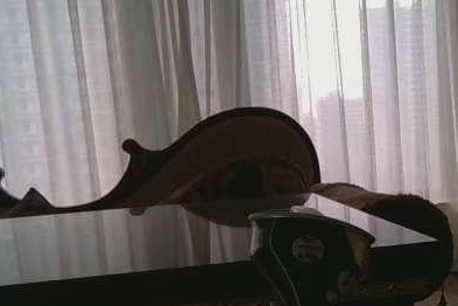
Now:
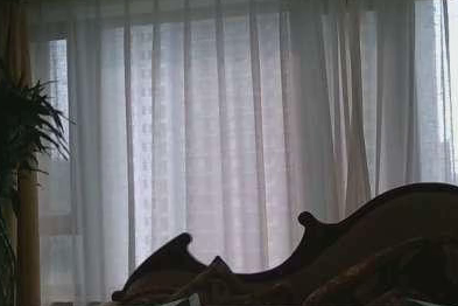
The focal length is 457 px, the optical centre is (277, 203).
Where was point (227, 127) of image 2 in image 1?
[42, 51]
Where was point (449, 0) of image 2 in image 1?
out of view
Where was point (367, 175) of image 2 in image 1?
[198, 106]
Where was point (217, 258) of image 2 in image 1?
[31, 191]
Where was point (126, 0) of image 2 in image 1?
out of view
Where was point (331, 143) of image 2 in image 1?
[159, 70]
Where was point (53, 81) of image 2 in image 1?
out of view
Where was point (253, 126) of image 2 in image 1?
[72, 50]
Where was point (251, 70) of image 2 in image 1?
out of view
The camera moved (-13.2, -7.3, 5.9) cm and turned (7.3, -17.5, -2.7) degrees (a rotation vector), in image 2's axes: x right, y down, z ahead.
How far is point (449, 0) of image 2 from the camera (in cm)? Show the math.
In image 1: out of view, so can't triangulate
Depth by eye ≈ 249.2 cm
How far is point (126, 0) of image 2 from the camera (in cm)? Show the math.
In image 1: out of view, so can't triangulate
Depth by eye ≈ 273.5 cm
